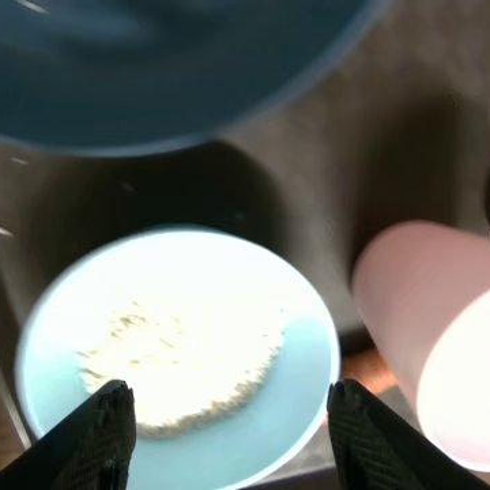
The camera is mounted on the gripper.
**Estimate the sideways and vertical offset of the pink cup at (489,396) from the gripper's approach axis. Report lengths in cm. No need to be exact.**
10 centimetres right; 5 centimetres down

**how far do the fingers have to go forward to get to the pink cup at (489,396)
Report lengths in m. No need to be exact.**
0.05 metres

